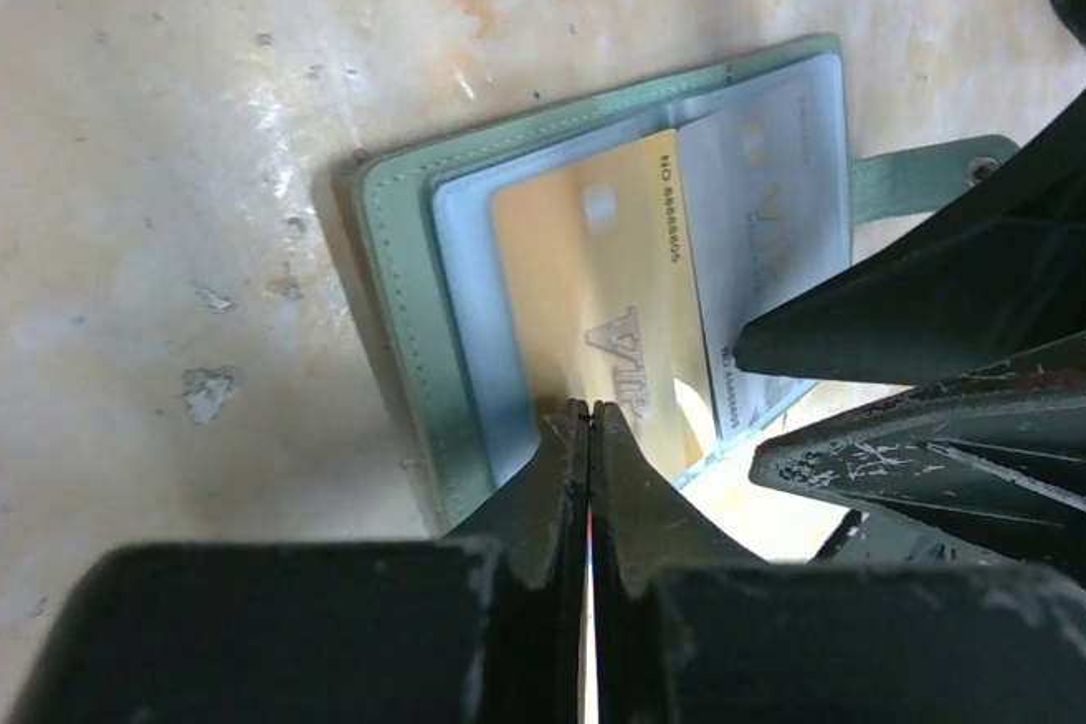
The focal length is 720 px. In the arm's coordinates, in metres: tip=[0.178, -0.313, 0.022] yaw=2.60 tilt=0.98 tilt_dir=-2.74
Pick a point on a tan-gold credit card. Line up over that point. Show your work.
Tan-gold credit card: pixel (590, 220)
Going straight down, the gripper lands at: (551, 408)
Error right in the image ≈ 0.001 m
Error up in the image ≈ 0.041 m
Image right, in the arm's axes = (cos(yaw), sin(yaw)) = (cos(2.60), sin(2.60)) = (-0.857, 0.516)
Image up, in the arm's axes = (-sin(yaw), cos(yaw)) = (-0.516, -0.857)
Move = error right × image right + error up × image up = 0.001 × (-0.857, 0.516) + 0.041 × (-0.516, -0.857) = (-0.022, -0.035) m
New position = tip + move = (0.178, -0.313) + (-0.022, -0.035) = (0.156, -0.348) m
Distance to move = √((-0.022)² + (-0.035)²) = 0.041 m
Lined up to begin with (within 0.02 m)? 0.041 ≥ 0.02, so no
